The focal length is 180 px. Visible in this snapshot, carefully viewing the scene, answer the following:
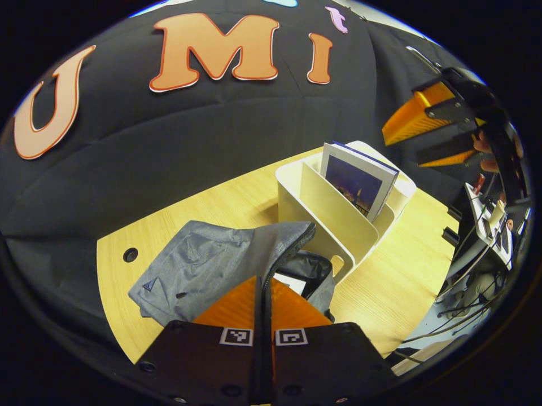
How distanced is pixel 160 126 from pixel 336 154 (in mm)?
418

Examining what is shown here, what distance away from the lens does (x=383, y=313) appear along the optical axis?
28.1 centimetres

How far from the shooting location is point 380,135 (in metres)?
1.07

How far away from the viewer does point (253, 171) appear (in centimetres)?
70.6

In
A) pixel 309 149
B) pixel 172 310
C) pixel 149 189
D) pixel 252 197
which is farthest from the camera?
pixel 309 149

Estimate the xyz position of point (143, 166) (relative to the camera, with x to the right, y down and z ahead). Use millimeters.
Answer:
(-343, -117, 392)

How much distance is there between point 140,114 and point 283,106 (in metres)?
0.46

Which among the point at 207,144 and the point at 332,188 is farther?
the point at 207,144

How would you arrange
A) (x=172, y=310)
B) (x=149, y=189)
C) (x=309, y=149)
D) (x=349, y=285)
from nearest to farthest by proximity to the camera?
1. (x=172, y=310)
2. (x=349, y=285)
3. (x=149, y=189)
4. (x=309, y=149)

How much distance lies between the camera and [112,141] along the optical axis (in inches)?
10.96

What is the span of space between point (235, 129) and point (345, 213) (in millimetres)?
419

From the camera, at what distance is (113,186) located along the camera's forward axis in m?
0.36

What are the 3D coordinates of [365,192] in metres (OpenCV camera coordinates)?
(0.192, -0.026, 0.332)

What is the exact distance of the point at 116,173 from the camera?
0.34 m

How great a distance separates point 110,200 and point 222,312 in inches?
21.10

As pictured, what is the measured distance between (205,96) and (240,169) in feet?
1.09

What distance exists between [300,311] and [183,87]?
19.49 inches

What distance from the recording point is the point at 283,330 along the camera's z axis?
6.4 centimetres

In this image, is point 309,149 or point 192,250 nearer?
point 192,250

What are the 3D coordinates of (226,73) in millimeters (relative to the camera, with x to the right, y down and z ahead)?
(-110, -391, 346)

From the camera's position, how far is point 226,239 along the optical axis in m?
0.42

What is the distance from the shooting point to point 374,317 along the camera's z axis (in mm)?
277

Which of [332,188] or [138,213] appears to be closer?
[332,188]
